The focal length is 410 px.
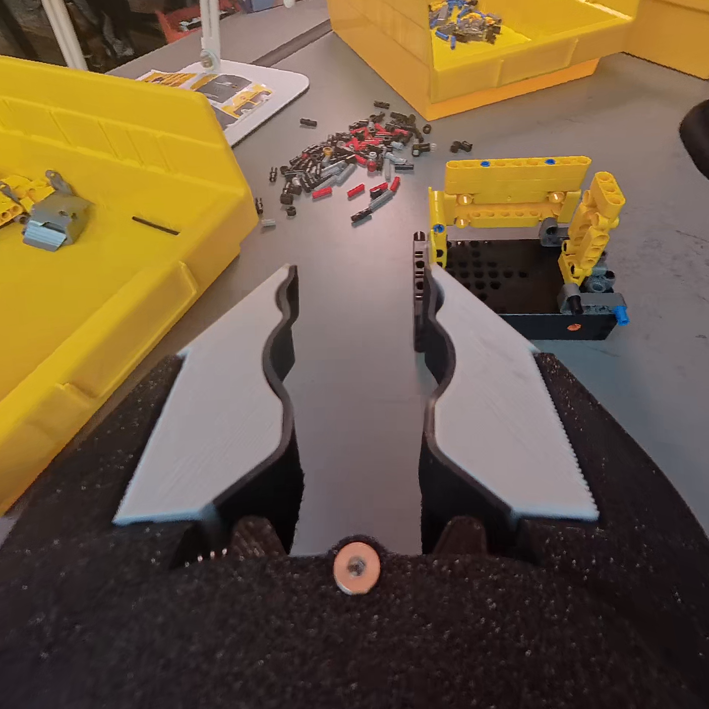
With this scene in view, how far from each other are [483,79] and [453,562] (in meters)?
0.380

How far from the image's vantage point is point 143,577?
2.34 inches

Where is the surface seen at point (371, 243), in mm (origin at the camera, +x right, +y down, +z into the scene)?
(12, -80, 275)

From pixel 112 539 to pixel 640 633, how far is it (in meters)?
0.071

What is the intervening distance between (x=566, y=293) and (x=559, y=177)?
6.1 cm

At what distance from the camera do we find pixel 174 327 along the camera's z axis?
0.252 m

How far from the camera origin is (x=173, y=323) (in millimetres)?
239

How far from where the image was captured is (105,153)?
0.267 meters

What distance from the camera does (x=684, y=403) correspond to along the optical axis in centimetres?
19.8

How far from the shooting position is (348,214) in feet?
0.962

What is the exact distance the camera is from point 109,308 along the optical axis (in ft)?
0.643

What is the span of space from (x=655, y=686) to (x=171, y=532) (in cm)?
6.2

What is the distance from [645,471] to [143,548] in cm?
8.0

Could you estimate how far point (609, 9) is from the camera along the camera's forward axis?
1.087 ft

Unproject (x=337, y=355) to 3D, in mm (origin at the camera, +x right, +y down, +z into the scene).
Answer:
(-9, -3, 232)

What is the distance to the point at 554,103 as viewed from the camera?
34.8cm

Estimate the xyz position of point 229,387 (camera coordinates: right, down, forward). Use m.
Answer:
(-0.026, 0.006, 0.087)
